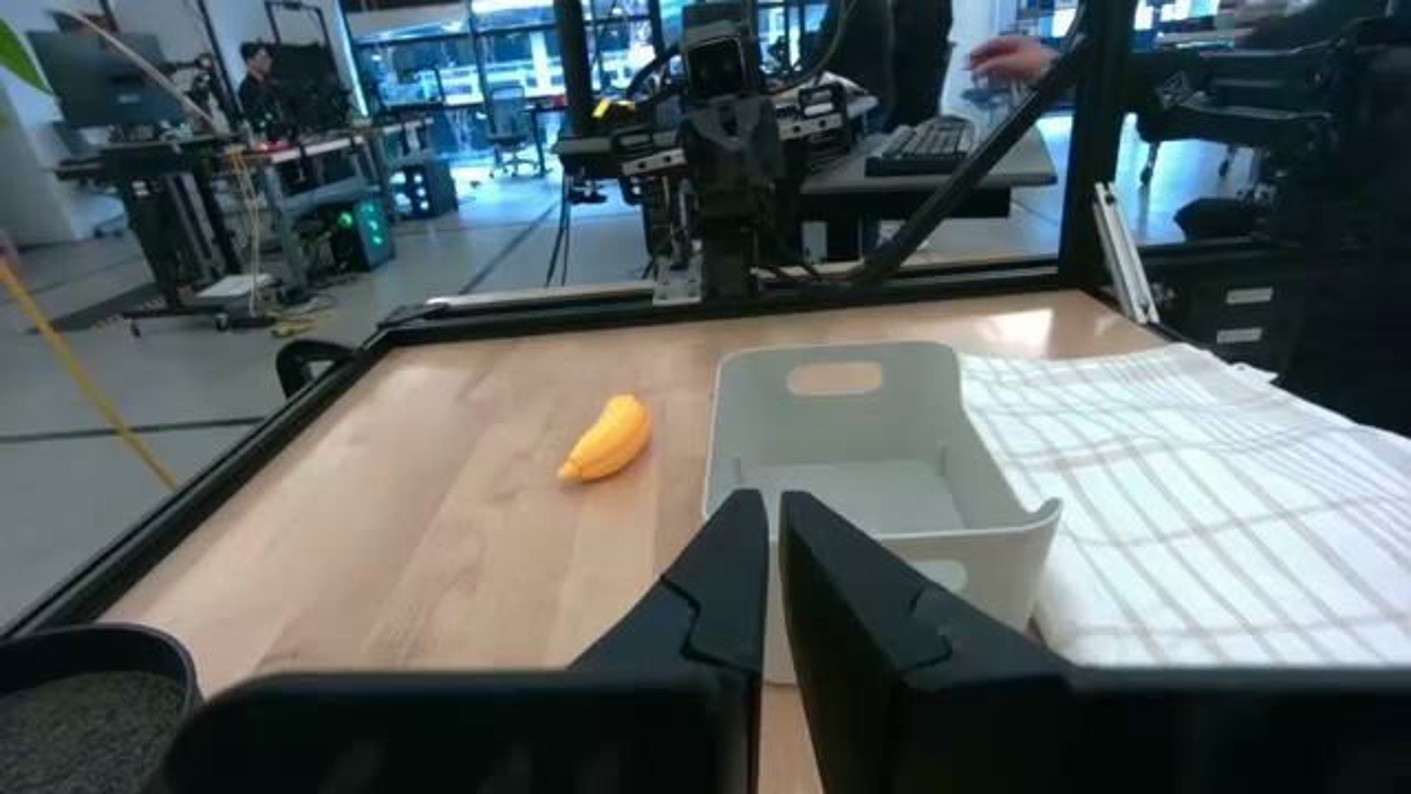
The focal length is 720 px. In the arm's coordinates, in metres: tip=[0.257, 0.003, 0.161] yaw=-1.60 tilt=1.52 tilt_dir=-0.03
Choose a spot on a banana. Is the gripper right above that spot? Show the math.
Banana: pixel (607, 437)
Spot straight below the gripper: below the image
Gap right in the image ≈ -0.091 m
Gap up in the image ≈ 0.327 m
Image right, in the arm's axes = (cos(yaw), sin(yaw)) = (cos(-1.60), sin(-1.60)) = (-0.029, -1.000)
Image up, in the arm's axes = (-sin(yaw), cos(yaw)) = (1.000, -0.029)
Move = gap right × image right + gap up × image up = -0.091 × (-0.029, -1.000) + 0.327 × (1.000, -0.029) = (0.330, 0.082) m
New position = tip + move = (0.257, 0.003) + (0.330, 0.082) = (0.587, 0.085) m
Distance to move = √(0.330² + 0.082²) = 0.340 m
Lined up (within 0.02 m)? 0.340 ≥ 0.02, so no
